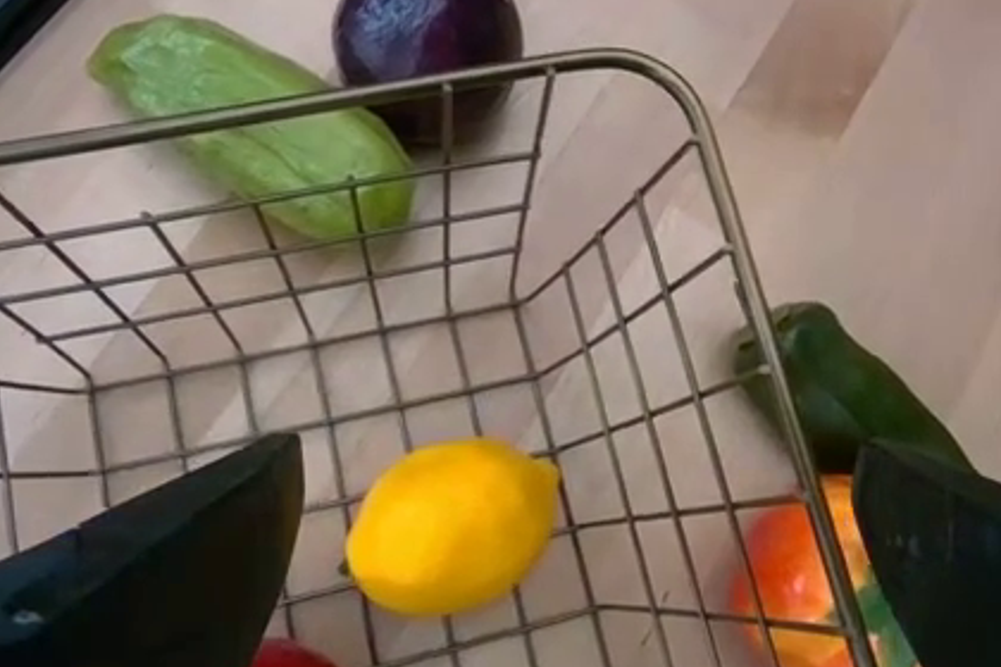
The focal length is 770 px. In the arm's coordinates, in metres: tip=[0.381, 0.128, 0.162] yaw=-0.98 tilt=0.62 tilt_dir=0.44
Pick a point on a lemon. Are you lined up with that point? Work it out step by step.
Lemon: pixel (451, 522)
Where the gripper would land, going straight down: (508, 508)
Gap right in the image ≈ -0.018 m
Gap up in the image ≈ -0.005 m
Image right, in the arm's axes = (cos(yaw), sin(yaw)) = (cos(-0.98), sin(-0.98)) = (0.557, -0.830)
Image up, in the arm's axes = (-sin(yaw), cos(yaw)) = (0.830, 0.557)
Move = gap right × image right + gap up × image up = -0.018 × (0.557, -0.830) + (-0.005) × (0.830, 0.557) = (-0.014, 0.012) m
Target = tip + move = (0.381, 0.128) + (-0.014, 0.012) = (0.367, 0.140) m
Distance to move = √((-0.014)² + 0.012²) = 0.018 m
Lined up (within 0.02 m)? 0.018 < 0.02, so yes
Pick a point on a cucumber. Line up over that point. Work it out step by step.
Cucumber: pixel (241, 156)
Where the gripper would land, going straight down: (508, 508)
Gap right in the image ≈ -0.093 m
Gap up in the image ≈ 0.120 m
Image right, in the arm's axes = (cos(yaw), sin(yaw)) = (cos(-0.98), sin(-0.98)) = (0.557, -0.830)
Image up, in the arm's axes = (-sin(yaw), cos(yaw)) = (0.830, 0.557)
Move = gap right × image right + gap up × image up = -0.093 × (0.557, -0.830) + 0.120 × (0.830, 0.557) = (0.048, 0.144) m
Target = tip + move = (0.381, 0.128) + (0.048, 0.144) = (0.429, 0.272) m
Distance to move = √(0.048² + 0.144²) = 0.152 m
Lined up already (within 0.02 m)? 0.152 ≥ 0.02, so no
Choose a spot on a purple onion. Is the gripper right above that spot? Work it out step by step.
Purple onion: pixel (427, 17)
Where the gripper would land, going straight down: (508, 508)
Gap right in the image ≈ -0.030 m
Gap up in the image ≈ 0.171 m
Image right, in the arm's axes = (cos(yaw), sin(yaw)) = (cos(-0.98), sin(-0.98)) = (0.557, -0.830)
Image up, in the arm's axes = (-sin(yaw), cos(yaw)) = (0.830, 0.557)
Move = gap right × image right + gap up × image up = -0.030 × (0.557, -0.830) + 0.171 × (0.830, 0.557) = (0.125, 0.120) m
Target = tip + move = (0.381, 0.128) + (0.125, 0.120) = (0.506, 0.248) m
Distance to move = √(0.125² + 0.120²) = 0.173 m
Lined up (within 0.02 m)? 0.173 ≥ 0.02, so no
